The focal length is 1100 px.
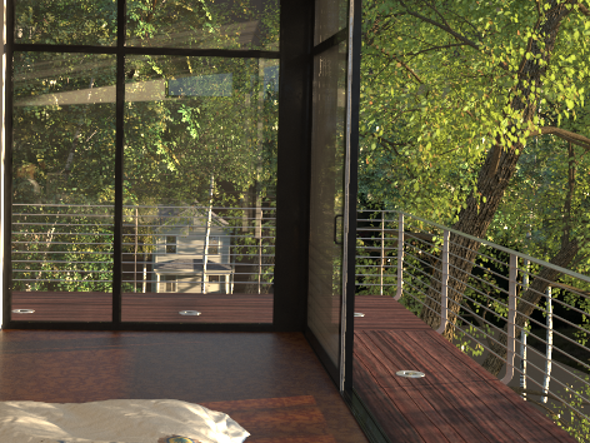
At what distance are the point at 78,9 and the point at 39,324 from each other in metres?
2.27

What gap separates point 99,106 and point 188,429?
4966mm

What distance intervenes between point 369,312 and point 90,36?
10.4ft

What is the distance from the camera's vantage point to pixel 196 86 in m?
7.89

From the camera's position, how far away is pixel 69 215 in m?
7.87

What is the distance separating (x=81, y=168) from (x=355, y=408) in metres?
3.04

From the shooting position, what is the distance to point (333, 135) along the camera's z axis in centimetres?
667

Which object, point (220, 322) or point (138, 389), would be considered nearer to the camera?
point (138, 389)

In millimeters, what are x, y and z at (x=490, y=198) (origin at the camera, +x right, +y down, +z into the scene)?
(1983, -239, 11286)

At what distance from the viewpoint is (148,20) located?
781 centimetres

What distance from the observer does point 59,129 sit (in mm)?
7810

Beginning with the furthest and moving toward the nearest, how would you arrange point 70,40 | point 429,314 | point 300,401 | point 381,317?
point 429,314, point 381,317, point 70,40, point 300,401

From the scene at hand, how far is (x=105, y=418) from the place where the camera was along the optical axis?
10.7ft

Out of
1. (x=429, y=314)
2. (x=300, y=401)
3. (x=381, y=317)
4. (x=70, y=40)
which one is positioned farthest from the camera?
(x=429, y=314)

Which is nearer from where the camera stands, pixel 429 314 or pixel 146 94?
pixel 146 94

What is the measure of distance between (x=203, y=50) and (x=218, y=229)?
50.8 inches

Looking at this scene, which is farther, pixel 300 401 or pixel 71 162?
pixel 71 162

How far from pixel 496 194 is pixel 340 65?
17.3ft

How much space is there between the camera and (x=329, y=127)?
269 inches

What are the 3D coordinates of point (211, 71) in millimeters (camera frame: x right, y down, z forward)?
(-598, -1074, 7889)

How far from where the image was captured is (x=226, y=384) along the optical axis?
635cm

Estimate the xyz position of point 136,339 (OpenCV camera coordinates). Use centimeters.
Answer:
(-109, 81, 763)

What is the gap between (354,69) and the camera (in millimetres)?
6175
